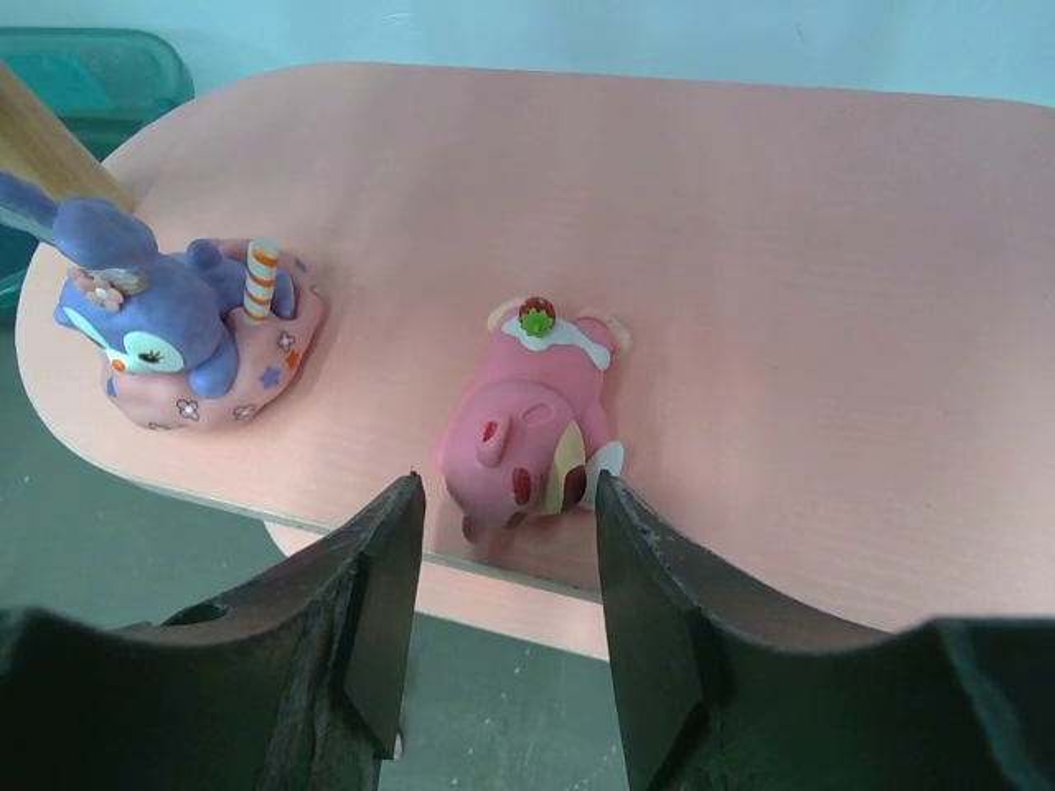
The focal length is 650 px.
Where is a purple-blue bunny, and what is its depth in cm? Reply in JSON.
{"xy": [152, 305], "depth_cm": 14.5}
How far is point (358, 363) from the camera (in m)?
0.189
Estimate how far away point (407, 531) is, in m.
0.124
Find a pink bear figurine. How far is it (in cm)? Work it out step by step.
Location: (525, 449)
Edge pixels: (526, 519), (538, 299)
Span in the image = sqrt((538 - 526)^2 + (519 - 299)^2) = 220 px
Real span: about 5.0 cm
Depth = focal length * real span / span in the image = 650 * 5.0 / 220 = 14.8 cm
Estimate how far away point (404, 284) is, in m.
0.200
